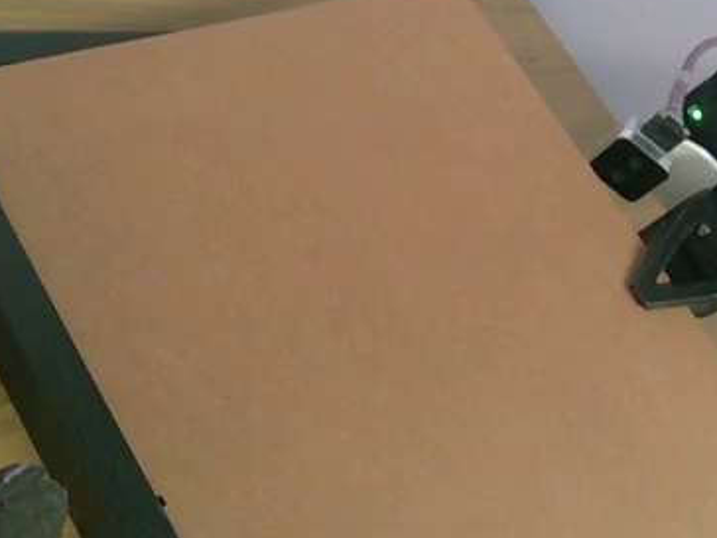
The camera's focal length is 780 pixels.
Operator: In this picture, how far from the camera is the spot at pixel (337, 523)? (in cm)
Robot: 30.5 centimetres
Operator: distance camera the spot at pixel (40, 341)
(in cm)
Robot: 28.5 centimetres
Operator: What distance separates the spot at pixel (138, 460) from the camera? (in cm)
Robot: 28.6 centimetres
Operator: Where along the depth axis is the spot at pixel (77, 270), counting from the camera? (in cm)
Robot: 30.8 centimetres
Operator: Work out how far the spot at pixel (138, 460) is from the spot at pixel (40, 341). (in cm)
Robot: 5.5 centimetres
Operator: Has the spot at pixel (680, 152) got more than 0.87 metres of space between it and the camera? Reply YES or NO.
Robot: NO
